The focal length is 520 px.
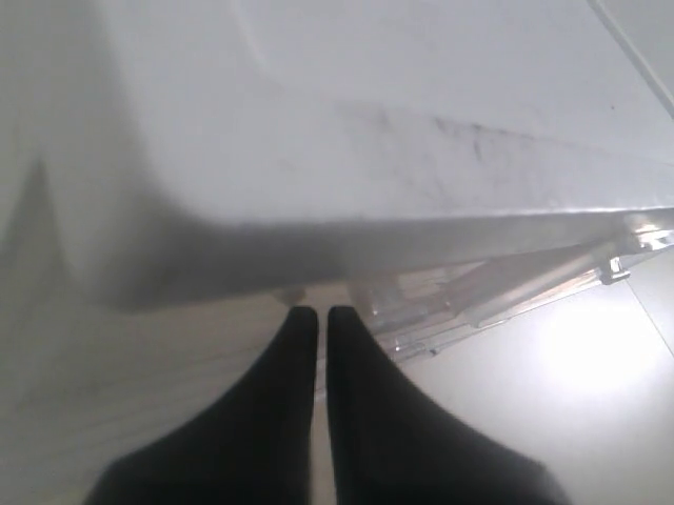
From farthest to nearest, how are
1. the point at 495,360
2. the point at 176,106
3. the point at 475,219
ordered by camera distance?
the point at 495,360 > the point at 475,219 > the point at 176,106

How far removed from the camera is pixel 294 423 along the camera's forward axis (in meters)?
0.07

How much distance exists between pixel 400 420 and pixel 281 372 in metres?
0.02

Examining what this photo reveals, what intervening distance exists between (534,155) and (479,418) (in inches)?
14.64

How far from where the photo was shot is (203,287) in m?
0.07

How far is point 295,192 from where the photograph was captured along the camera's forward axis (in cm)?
6.4

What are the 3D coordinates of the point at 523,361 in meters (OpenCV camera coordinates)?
(0.187, 0.131, 0.517)

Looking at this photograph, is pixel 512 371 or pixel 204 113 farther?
pixel 512 371

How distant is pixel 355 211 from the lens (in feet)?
0.23

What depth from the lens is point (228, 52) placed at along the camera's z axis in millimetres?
68

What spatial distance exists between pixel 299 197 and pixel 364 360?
0.126ft

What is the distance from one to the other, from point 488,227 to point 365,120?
0.03 metres

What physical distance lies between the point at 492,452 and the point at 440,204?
0.04m

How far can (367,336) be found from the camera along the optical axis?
100mm

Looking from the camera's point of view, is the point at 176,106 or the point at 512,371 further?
the point at 512,371

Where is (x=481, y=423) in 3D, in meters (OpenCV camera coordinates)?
(0.122, 0.161, 0.433)

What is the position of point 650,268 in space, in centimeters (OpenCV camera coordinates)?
(54.0, 6.8, 89.8)

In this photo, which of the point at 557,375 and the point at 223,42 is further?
the point at 557,375

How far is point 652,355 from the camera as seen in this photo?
0.71m

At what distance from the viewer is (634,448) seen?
0.56 metres

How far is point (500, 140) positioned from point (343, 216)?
0.180ft

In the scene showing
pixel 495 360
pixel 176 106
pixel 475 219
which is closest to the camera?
pixel 176 106

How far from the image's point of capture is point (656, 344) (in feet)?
2.43
